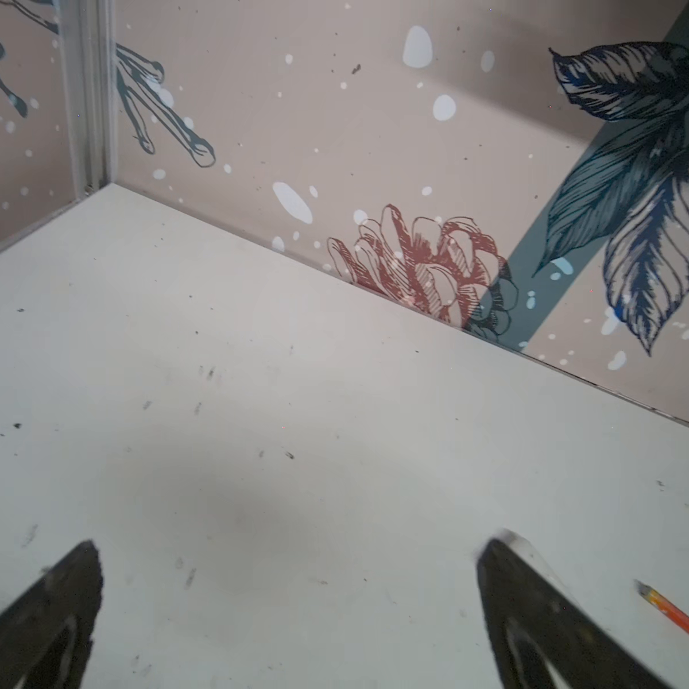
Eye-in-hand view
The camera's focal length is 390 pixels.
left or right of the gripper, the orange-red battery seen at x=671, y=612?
With the gripper as reference, the orange-red battery seen at x=671, y=612 sits to the right.

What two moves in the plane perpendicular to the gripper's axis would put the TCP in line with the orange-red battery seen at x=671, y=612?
To center the orange-red battery seen at x=671, y=612 on the tool axis, the gripper moves 315 millimetres to the right and 241 millimetres down.

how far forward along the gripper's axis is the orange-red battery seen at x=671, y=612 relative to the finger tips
The approach-axis offset between the TCP and the orange-red battery seen at x=671, y=612 is 122 millimetres.

